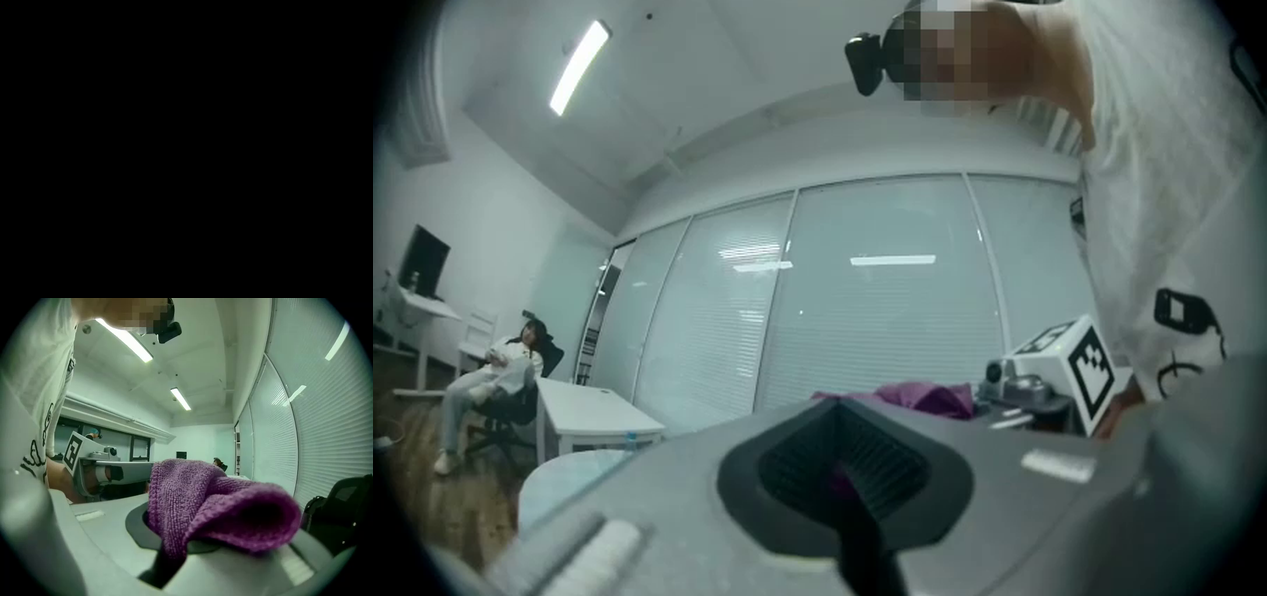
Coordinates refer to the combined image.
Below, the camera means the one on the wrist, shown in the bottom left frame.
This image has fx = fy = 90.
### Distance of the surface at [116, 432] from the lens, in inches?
Looks like 99.6 in.

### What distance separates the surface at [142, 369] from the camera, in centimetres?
It's roughly 184.2 cm from the lens.

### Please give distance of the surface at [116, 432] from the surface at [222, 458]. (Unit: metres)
About 4.159 m apart.

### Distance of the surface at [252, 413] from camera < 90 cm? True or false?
False

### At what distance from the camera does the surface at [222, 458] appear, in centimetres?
It's about 351.9 cm away.

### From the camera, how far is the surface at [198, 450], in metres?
That's 3.954 m.

